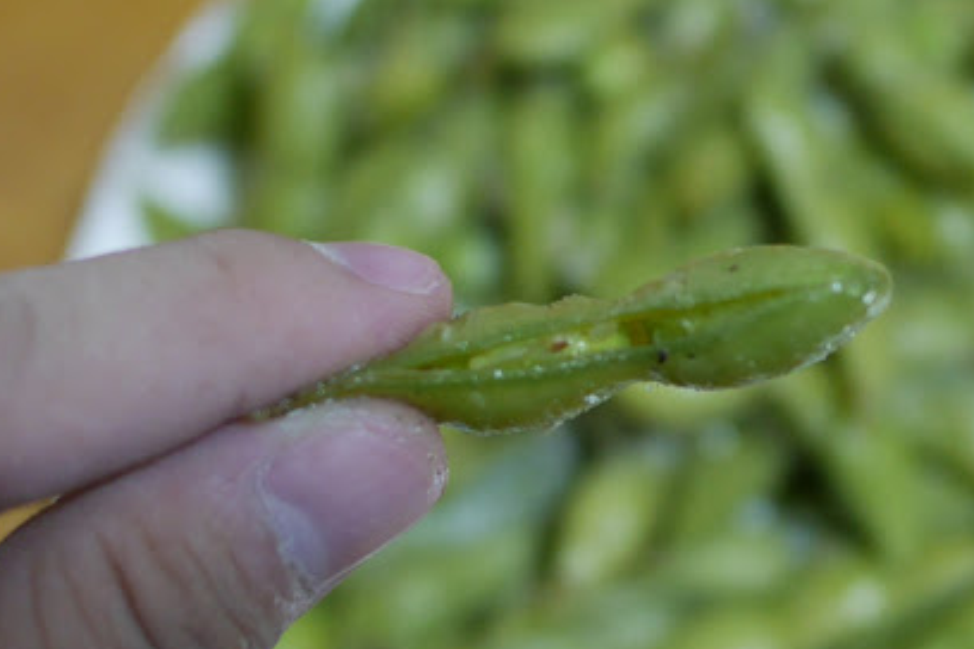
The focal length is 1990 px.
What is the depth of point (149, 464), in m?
0.16
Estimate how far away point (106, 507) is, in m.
0.16
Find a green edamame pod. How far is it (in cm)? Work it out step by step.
Position in the image: (624, 342)
Edge pixels: (261, 413), (886, 289)
Size in pixels = sqrt((886 - 261)^2 + (413 - 289)^2) = 637 px
Actual size: about 5.0 cm
Distance from the camera = focal length * actual size / size in pixels = 1990 * 5.0 / 637 = 15.6 cm
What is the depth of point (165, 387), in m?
0.16
